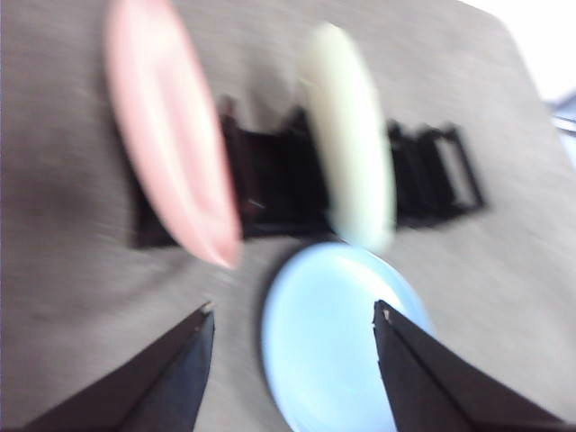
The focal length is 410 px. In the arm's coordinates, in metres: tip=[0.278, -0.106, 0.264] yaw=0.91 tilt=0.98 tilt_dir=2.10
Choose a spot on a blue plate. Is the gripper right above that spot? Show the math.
Blue plate: at (319, 344)
Going straight down, the gripper lands at: (141, 397)
Gap right in the picture ≈ 0.157 m
Gap up in the picture ≈ 0.055 m
Picture right, in the arm's axes = (cos(yaw), sin(yaw)) = (cos(0.91), sin(0.91)) = (0.614, 0.790)
Picture up, in the arm's axes = (-sin(yaw), cos(yaw)) = (-0.790, 0.614)
Move = gap right · picture right + gap up · picture up = 0.157 · (0.614, 0.790) + 0.055 · (-0.790, 0.614) = (0.053, 0.158) m
Goal = tip + move = (0.278, -0.106) + (0.053, 0.158) = (0.331, 0.052) m
Length of the move = √(0.053² + 0.158²) = 0.167 m
Lined up (within 0.02 m)? 0.167 ≥ 0.02, so no
